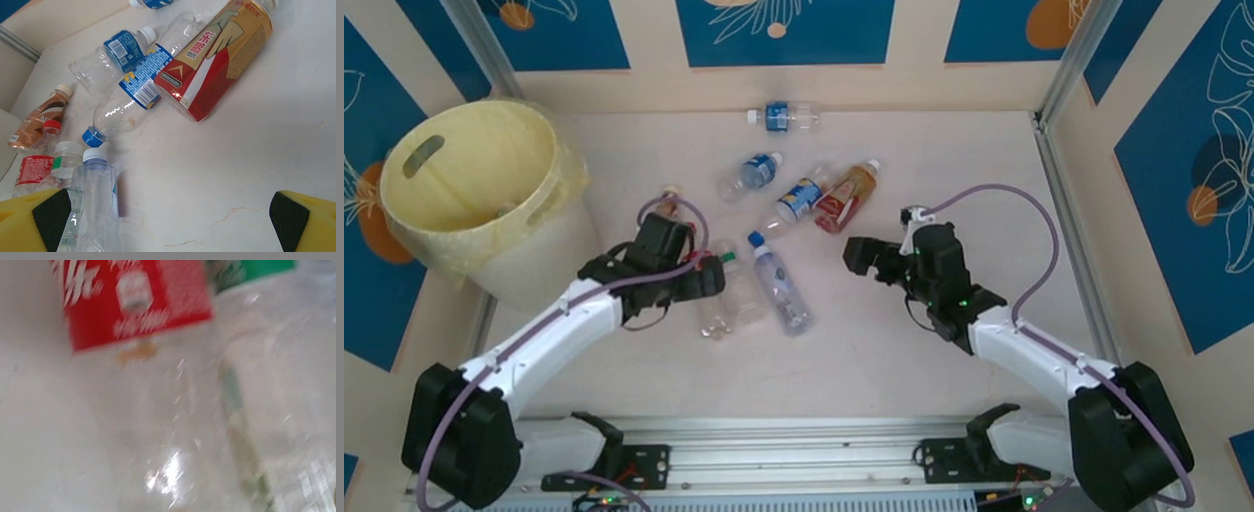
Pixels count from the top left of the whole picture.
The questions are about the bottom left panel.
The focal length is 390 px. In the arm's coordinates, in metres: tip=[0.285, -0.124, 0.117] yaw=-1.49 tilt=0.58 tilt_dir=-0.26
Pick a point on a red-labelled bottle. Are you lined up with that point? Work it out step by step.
Red-labelled bottle: pixel (127, 278)
Where the gripper would land: (98, 425)
Gap right in the picture ≈ 0.004 m
Gap up in the picture ≈ 0.060 m
Picture right, in the arm's axes = (cos(yaw), sin(yaw)) = (cos(-1.49), sin(-1.49)) = (0.081, -0.997)
Picture up, in the arm's axes = (-sin(yaw), cos(yaw)) = (0.997, 0.081)
Move = gap right · picture right + gap up · picture up = 0.004 · (0.081, -0.997) + 0.060 · (0.997, 0.081) = (0.060, 0.001) m
Goal = tip + move = (0.285, -0.124) + (0.060, 0.001) = (0.345, -0.123) m
Length of the move = √(0.060² + 0.001²) = 0.060 m
Lined up (within 0.02 m)? 0.060 ≥ 0.02, so no
